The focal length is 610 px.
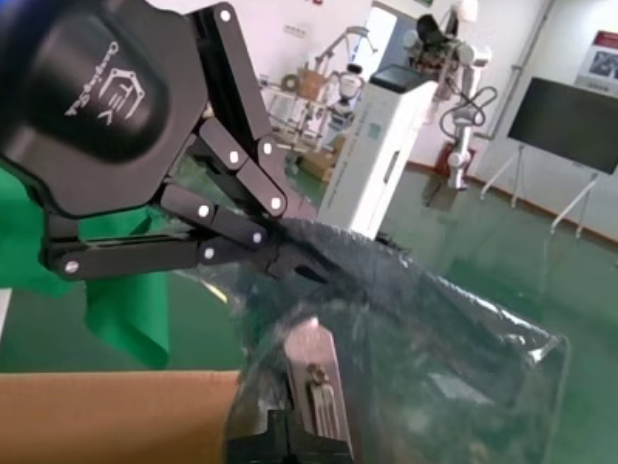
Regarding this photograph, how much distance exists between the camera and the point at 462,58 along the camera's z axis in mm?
2948

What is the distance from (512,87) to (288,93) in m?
4.233

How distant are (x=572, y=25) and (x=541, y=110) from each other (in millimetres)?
1344

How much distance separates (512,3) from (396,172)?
21.052ft

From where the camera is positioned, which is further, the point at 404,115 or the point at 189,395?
the point at 404,115

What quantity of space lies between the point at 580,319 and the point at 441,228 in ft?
4.793

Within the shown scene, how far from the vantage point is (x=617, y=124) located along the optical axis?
23.605 ft

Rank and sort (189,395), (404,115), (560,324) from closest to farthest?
(189,395)
(404,115)
(560,324)

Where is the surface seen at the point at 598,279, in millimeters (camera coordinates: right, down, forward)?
(2603, 419, 5752)

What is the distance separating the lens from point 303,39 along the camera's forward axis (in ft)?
22.964

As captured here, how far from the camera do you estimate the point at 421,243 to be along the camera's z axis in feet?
15.384

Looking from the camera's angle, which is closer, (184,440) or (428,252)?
(184,440)

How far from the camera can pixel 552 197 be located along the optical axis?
792.5cm

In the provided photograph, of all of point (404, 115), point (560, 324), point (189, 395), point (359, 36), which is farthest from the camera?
point (359, 36)

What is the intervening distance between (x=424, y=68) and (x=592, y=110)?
510.5cm

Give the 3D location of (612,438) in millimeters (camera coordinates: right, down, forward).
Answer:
(1291, 880, 2752)

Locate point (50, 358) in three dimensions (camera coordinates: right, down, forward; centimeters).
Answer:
(-87.0, 42.4, 197.9)

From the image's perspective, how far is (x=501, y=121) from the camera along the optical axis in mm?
8509

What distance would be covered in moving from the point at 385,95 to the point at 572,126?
533.5 centimetres

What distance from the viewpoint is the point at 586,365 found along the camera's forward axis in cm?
350.2

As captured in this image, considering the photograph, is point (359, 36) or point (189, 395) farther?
point (359, 36)

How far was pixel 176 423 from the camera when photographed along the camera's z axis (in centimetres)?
42.4

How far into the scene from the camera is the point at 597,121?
7.338 meters
